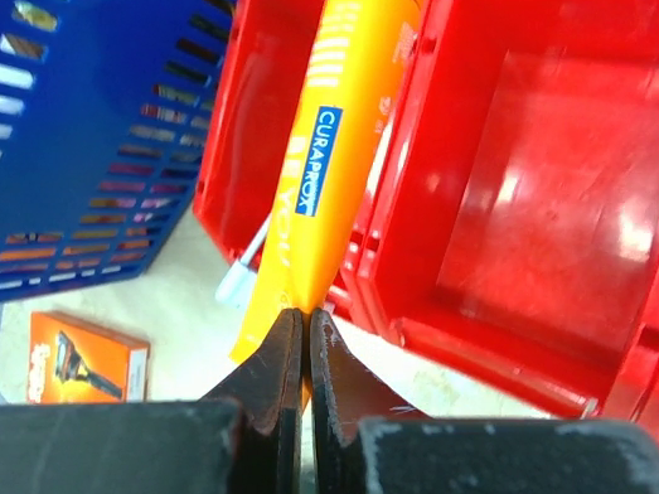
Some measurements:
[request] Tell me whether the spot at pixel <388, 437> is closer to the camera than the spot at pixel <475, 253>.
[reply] yep
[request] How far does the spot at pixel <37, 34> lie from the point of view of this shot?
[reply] 22.5 centimetres
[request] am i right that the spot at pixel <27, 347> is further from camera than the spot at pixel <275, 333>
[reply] yep
